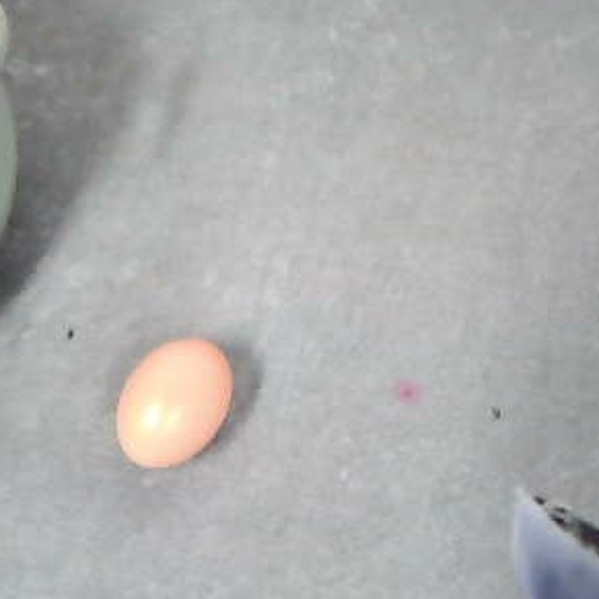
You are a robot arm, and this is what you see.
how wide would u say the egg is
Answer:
46 millimeters.
